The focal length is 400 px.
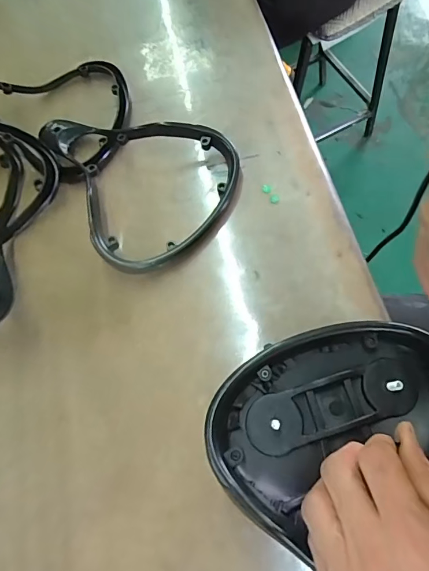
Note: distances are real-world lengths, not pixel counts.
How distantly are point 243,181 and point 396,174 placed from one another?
105.0 cm

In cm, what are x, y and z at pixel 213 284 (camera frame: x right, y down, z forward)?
(0.1, -0.2, 38.6)

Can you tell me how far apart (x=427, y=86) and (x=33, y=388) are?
63.56 inches

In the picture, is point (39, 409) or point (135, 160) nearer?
point (39, 409)

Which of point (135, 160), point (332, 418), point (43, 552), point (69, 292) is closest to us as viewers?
point (332, 418)

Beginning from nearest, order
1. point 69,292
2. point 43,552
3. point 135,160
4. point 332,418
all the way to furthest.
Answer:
1. point 332,418
2. point 43,552
3. point 69,292
4. point 135,160

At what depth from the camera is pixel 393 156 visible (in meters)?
1.273

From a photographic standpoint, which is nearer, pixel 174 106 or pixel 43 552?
pixel 43 552

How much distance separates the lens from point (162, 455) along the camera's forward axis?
345 millimetres

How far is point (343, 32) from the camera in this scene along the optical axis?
76.1 cm

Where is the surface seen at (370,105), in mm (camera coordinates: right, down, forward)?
(494, -572, 1155)

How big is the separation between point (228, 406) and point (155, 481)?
93mm

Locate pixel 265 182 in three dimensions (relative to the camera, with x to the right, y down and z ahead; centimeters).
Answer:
(5.6, -11.2, 41.6)

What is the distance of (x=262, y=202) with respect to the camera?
16.05 inches

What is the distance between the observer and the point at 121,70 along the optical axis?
1.620 feet

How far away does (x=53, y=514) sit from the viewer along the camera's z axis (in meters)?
0.347

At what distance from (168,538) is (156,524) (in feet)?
0.043

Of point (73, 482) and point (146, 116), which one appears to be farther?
point (146, 116)

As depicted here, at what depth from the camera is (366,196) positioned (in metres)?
1.207

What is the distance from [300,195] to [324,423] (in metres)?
0.226

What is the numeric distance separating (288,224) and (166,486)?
0.824ft

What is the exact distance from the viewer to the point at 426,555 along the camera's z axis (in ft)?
0.628

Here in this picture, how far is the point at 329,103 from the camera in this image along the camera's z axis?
1366mm
